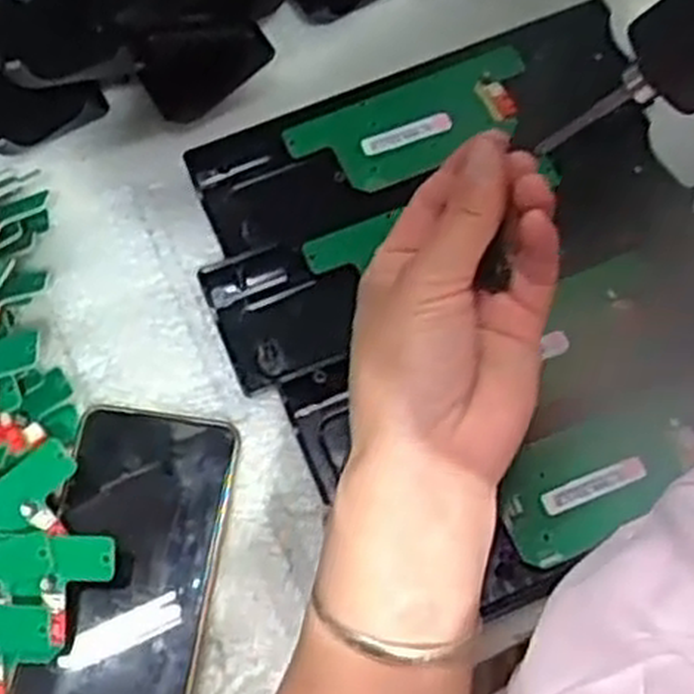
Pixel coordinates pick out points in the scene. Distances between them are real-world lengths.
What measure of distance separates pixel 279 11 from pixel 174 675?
0.349 m

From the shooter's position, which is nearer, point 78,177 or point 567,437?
point 567,437

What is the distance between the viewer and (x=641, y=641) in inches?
9.87

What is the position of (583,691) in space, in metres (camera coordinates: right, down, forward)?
(0.062, 0.090, 0.262)

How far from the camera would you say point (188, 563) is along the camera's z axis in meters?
0.445

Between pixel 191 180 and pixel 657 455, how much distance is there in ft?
0.887

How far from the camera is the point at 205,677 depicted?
17.28 inches

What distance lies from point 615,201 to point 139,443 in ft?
0.864

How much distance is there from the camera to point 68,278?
512mm

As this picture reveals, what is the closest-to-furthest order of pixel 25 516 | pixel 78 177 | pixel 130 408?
pixel 25 516 → pixel 130 408 → pixel 78 177

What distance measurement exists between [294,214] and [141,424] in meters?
0.134

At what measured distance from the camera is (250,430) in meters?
0.479

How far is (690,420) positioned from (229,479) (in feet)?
0.713

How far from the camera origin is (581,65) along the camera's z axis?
54.9 centimetres

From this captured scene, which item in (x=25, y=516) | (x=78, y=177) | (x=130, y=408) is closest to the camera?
(x=25, y=516)

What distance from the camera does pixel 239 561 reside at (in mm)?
460

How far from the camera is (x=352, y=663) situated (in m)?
0.324

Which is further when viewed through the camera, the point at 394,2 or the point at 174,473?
the point at 394,2

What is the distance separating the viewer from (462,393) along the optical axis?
331mm

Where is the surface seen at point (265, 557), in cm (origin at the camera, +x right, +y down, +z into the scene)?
(-3.8, 9.8, 46.1)

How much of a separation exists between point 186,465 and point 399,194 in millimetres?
175

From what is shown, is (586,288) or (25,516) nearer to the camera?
(25,516)

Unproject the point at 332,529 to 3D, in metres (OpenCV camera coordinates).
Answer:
(-0.005, 0.062, 0.337)
